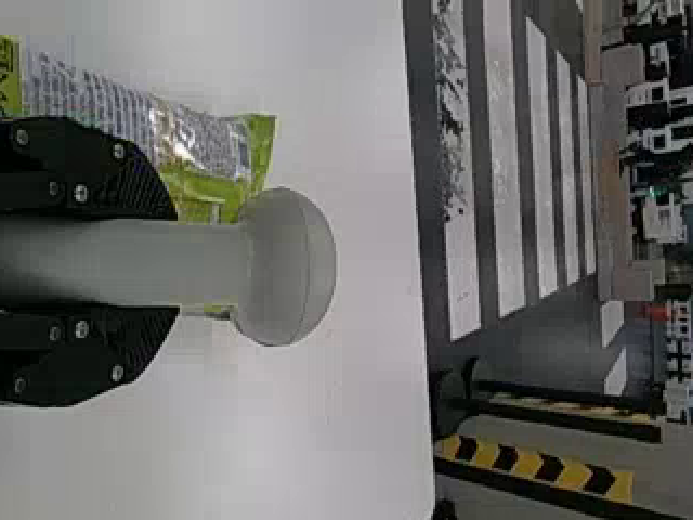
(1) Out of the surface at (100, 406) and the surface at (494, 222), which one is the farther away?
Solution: The surface at (494, 222).
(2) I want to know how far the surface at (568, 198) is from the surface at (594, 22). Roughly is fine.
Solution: 250 centimetres.
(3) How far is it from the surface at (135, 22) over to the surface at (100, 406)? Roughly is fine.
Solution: 26 centimetres.
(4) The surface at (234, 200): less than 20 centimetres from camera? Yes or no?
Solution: No.
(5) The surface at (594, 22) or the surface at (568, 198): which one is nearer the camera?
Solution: The surface at (568, 198).
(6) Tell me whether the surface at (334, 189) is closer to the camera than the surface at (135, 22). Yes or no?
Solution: No.
